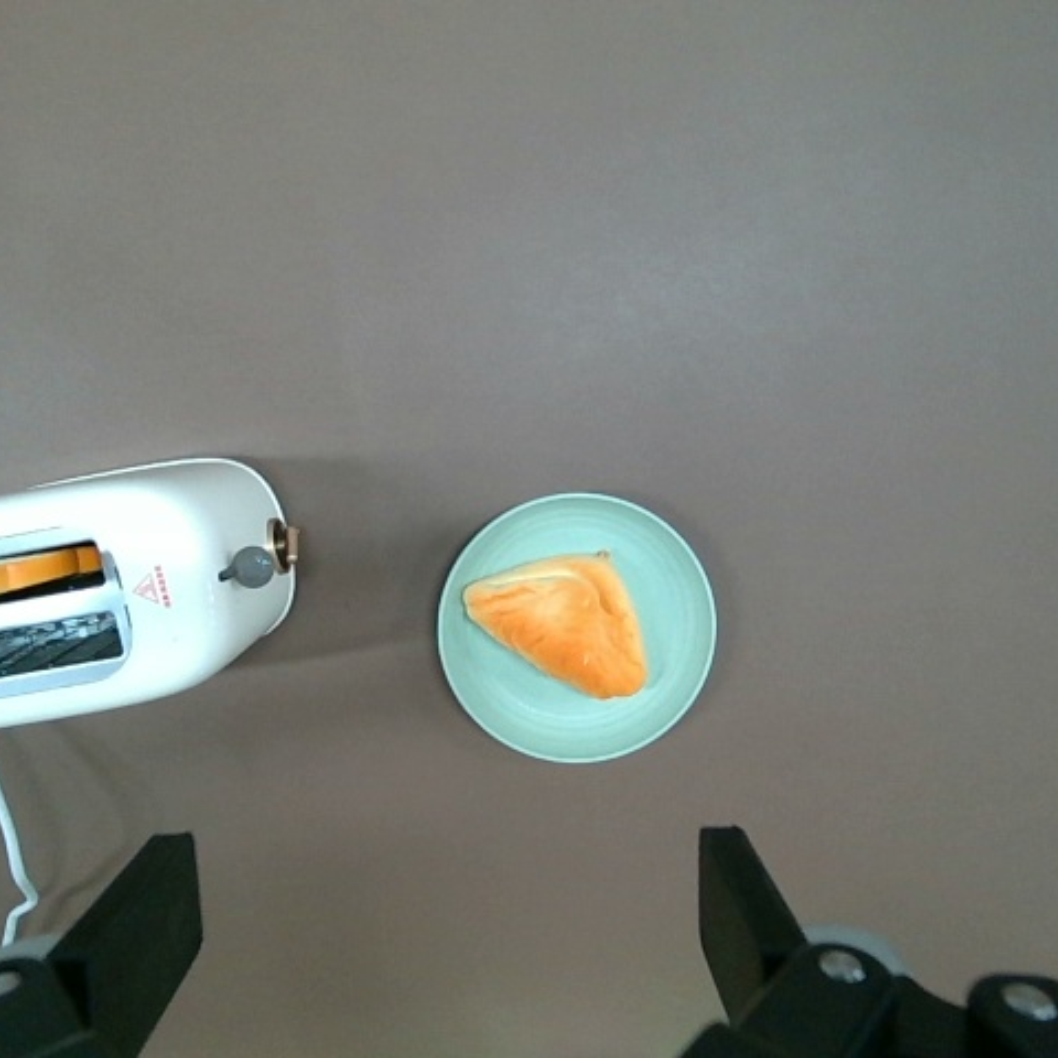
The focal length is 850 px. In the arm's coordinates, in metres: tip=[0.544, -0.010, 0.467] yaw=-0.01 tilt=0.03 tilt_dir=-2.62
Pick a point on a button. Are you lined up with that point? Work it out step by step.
Button: at (252, 567)
Spot straight below the gripper: (515, 514)
Error right in the image: about -0.146 m
Error up in the image: about -0.011 m
Image right, in the arm's axes = (cos(yaw), sin(yaw)) = (cos(-0.01), sin(-0.01)) = (1.000, -0.010)
Image up, in the arm's axes = (-sin(yaw), cos(yaw)) = (0.010, 1.000)
Move = error right * image right + error up * image up = -0.146 * (1.000, -0.010) + (-0.011) * (0.010, 1.000) = (-0.146, -0.010) m
Goal = tip + move = (0.544, -0.010) + (-0.146, -0.010) = (0.398, -0.020) m
Distance to move = sqrt((-0.146)^2 + (-0.010)^2) = 0.146 m
Lined up (within 0.02 m)? 0.146 >= 0.02, so no
